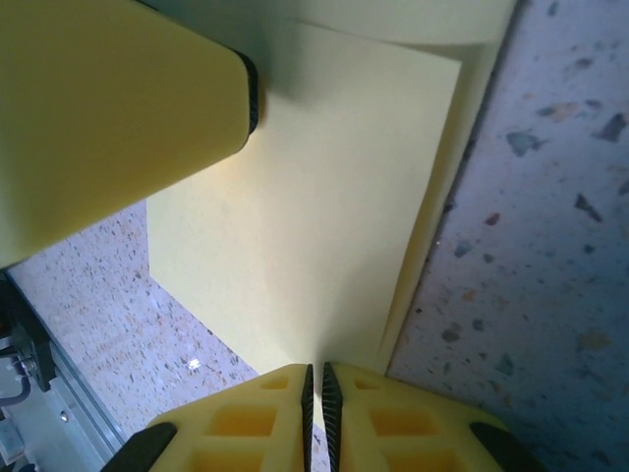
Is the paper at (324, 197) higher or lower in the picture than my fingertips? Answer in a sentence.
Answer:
In the picture, the paper at (324, 197) appears higher than the fingertips.
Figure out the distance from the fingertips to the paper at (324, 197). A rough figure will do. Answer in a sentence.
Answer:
The gap from the gripper tips to the paper at (324, 197) is around 5 cm.
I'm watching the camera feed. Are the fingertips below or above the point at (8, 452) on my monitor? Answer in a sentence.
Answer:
In the image, the fingertips are above the point at (8, 452).
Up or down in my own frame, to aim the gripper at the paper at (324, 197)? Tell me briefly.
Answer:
It's up.
